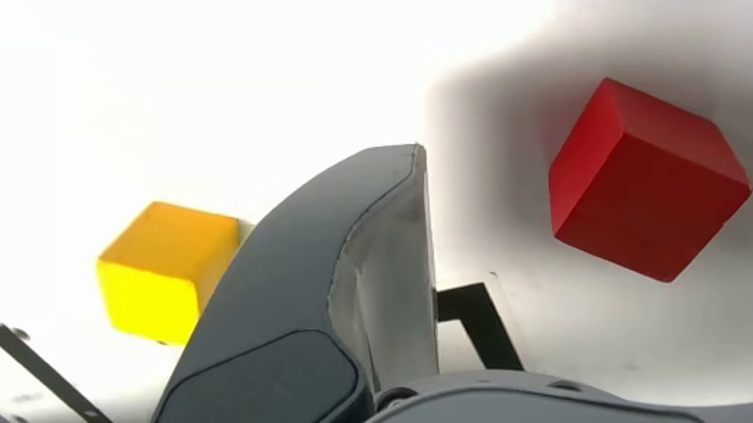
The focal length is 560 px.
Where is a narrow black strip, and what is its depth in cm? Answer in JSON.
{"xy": [52, 386], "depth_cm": 34.1}
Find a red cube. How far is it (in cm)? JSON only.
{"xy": [648, 180], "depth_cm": 15.2}
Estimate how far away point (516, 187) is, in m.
0.209
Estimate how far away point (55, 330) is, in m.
0.307
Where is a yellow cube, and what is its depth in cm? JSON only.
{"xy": [167, 268], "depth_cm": 21.0}
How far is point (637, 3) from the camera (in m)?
0.166
